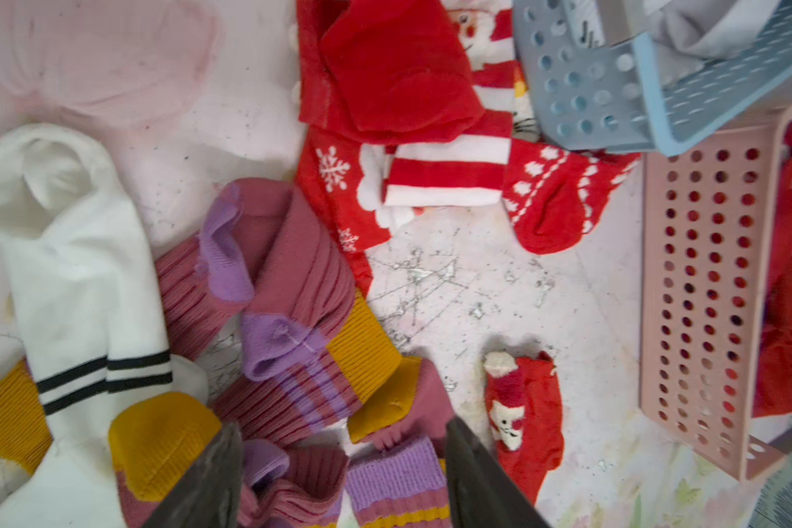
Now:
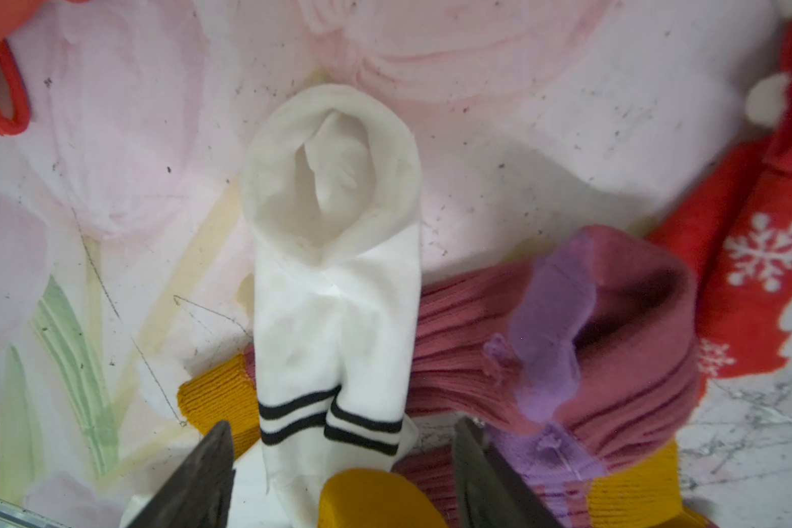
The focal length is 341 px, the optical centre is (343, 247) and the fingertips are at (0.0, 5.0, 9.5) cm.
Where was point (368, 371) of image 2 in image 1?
[120, 318]
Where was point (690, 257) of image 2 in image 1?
[313, 185]
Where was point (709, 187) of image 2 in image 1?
[304, 144]
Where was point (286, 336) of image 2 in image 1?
[49, 319]
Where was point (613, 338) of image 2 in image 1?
[276, 240]
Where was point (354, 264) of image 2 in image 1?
[85, 241]
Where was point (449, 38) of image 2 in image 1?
[118, 86]
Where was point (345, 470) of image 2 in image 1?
[127, 408]
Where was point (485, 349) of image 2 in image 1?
[195, 270]
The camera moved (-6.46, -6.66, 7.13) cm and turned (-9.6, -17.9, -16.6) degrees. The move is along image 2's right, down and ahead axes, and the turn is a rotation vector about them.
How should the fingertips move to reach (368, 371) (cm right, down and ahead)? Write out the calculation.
Match in image 1: (120, 318)
Lens distortion: small
With the camera's turn undone = (120, 318) rotated by (9.6, 17.9, 16.6) degrees = (248, 212)
Disparity in y = 212 - 371 = -159 px
Pixels from centre = 212 - 247 = -35 px
Depth = (focal length * move down - pixels from centre * move ahead) / disparity = (341 * (-6.66) - (-35) * 7.13) / (-159) = (-2271.06 - (-249.55)) / (-159) = -2021.51 / (-159) = 12.7 cm
Right of the camera: about 0.9 cm
Down from the camera: about 4.3 cm
From the fingertips = (right, down, depth) - fingertips = (0.9, 4.3, 12.7) - (0.0, 5.0, 9.5) = (0.9, -0.7, 3.2) cm
Would the fingertips close on that exact spot? no
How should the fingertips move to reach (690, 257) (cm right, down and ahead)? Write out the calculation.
Match in image 1: (313, 185)
Lens distortion: small
With the camera's turn undone = (313, 185) rotated by (9.6, 17.9, 16.6) degrees = (450, 131)
Disparity in x = 450 - 690 = -240 px
Pixels from centre = 450 - 343 = 107 px
Depth = (focal length * move right - pixels from centre * move ahead) / disparity = (341 * (-6.46) - 107 * 7.13) / (-240) = (-2202.86 - 762.91) / (-240) = -2965.77 / (-240) = 12.4 cm
Right of the camera = (x - centre x) * depth / focal length = (690 - 343) * 12.4 / 341 = 12.6 cm
Down from the camera = (y - centre y) * depth / focal length = (257 - 247) * 12.4 / 341 = 0.4 cm
From the fingertips = (right, down, depth) - fingertips = (12.6, 0.4, 12.4) - (0.0, 5.0, 9.5) = (12.6, -4.6, 2.9) cm
Would the fingertips close on that exact spot? no
